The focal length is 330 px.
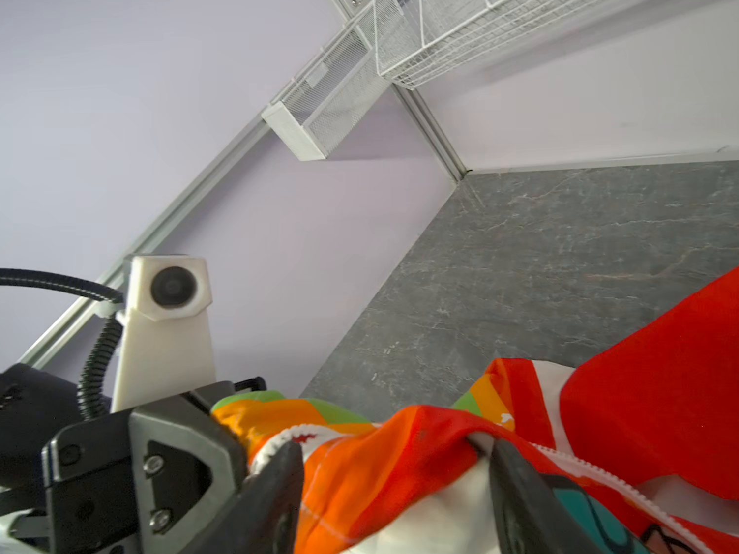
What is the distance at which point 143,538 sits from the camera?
6.11 inches

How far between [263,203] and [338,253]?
0.605ft

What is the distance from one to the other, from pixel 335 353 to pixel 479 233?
0.376 meters

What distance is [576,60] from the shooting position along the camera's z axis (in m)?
0.452

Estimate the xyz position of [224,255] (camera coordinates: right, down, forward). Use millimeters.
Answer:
(-275, -39, 662)

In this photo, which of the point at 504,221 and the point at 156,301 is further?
the point at 504,221

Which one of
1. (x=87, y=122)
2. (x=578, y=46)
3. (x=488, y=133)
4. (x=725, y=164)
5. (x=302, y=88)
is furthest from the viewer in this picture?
(x=488, y=133)

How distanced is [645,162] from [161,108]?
0.759 meters

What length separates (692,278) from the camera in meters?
0.326

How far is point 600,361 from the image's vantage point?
0.315 m

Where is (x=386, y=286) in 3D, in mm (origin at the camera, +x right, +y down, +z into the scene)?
(40, 19, 735)

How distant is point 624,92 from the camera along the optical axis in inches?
17.04

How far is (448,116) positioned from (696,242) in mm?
531

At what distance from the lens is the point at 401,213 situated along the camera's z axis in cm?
80.9

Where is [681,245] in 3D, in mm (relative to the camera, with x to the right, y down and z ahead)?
(358, -34, 351)

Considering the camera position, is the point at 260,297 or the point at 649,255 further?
the point at 260,297

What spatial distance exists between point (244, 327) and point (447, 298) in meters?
0.414

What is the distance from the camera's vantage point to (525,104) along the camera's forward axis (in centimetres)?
56.4

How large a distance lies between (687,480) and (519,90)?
55.4 cm

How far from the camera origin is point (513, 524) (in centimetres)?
7.6

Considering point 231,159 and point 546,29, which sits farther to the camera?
point 231,159

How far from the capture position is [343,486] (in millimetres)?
97

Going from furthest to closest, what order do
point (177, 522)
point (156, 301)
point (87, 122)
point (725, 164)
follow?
1. point (87, 122)
2. point (725, 164)
3. point (156, 301)
4. point (177, 522)
